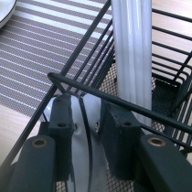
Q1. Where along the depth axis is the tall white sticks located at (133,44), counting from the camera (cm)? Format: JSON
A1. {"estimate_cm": 15}

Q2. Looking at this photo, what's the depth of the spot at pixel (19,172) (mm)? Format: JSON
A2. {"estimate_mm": 53}

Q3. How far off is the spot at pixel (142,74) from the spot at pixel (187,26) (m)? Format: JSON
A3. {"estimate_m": 0.22}

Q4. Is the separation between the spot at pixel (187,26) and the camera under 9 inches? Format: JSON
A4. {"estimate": false}

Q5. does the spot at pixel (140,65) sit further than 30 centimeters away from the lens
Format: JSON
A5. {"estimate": false}

